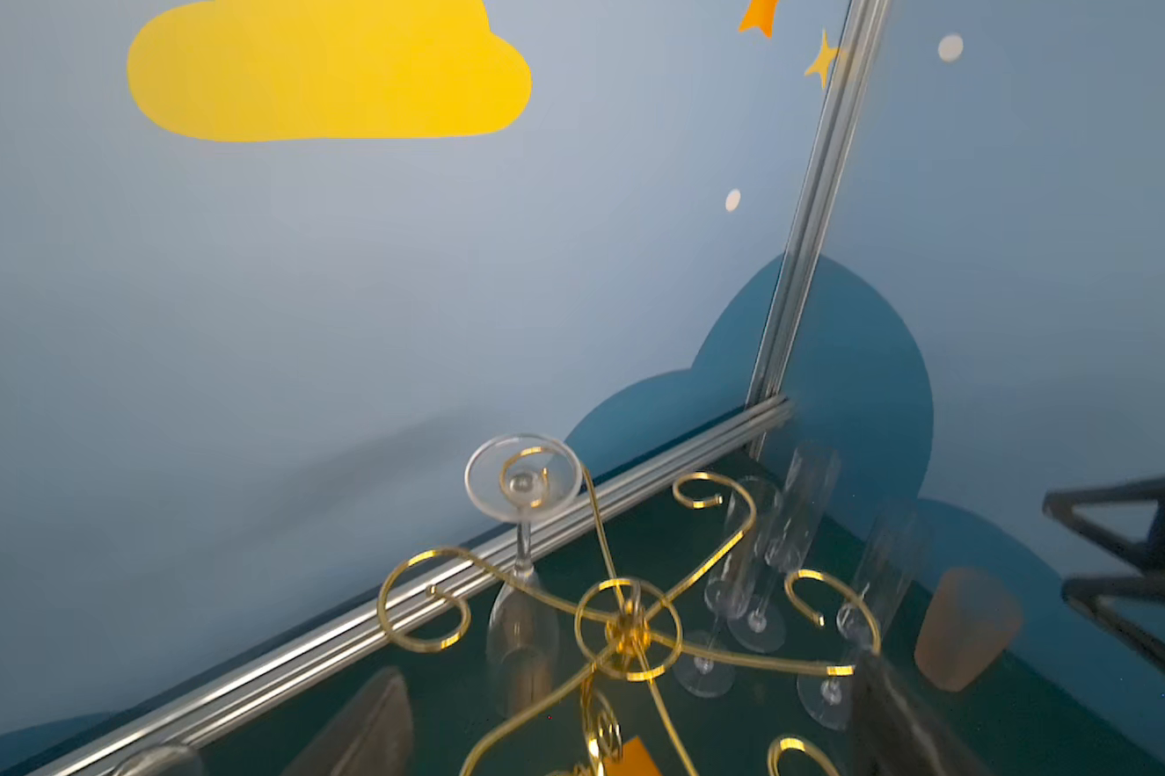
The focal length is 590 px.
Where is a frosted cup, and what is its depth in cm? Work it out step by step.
Position in the image: (973, 619)
Opposite edges: (920, 669), (1000, 583)
Apparent size = √((1000 - 920)² + (669 - 583)²) = 117 px
True size ≈ 12.4 cm
Depth = focal length × true size / apparent size = 590 × 12.4 / 117 = 62.5 cm
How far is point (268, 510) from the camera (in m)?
0.476
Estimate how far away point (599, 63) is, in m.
0.479
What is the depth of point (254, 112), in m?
0.344
